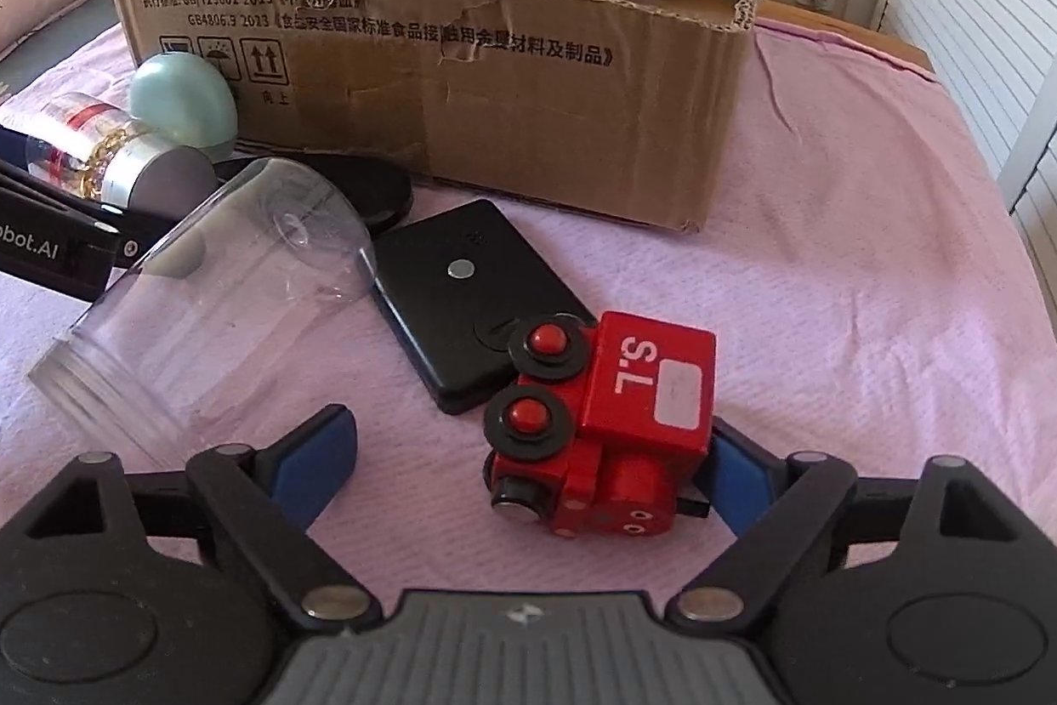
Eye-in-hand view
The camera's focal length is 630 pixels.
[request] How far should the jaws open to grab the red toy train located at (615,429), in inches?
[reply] roughly 1.9 in
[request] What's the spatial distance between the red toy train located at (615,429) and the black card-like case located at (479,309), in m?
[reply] roughly 0.064 m
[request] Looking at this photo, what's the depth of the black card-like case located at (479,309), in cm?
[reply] roughly 17.8 cm
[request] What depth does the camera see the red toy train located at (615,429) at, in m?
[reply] roughly 0.127 m
